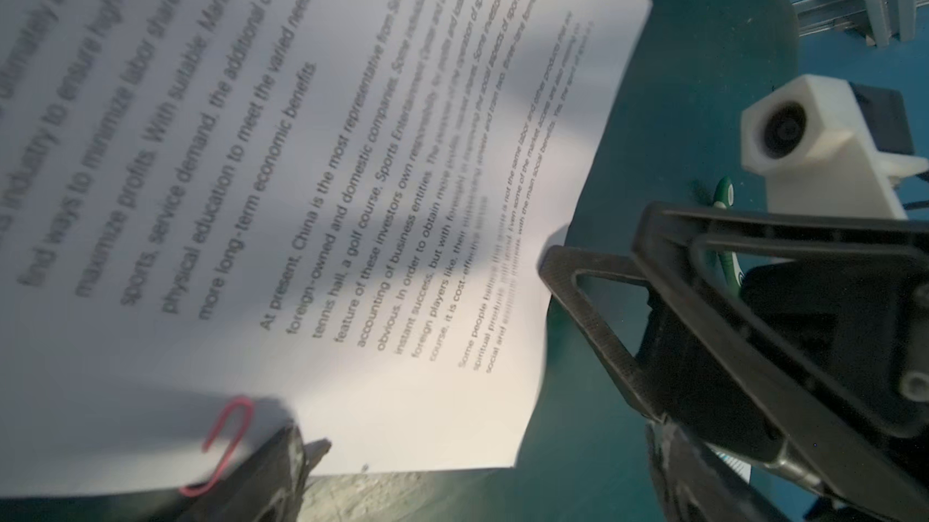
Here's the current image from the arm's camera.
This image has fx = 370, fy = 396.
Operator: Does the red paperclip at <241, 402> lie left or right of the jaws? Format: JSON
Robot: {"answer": "left"}
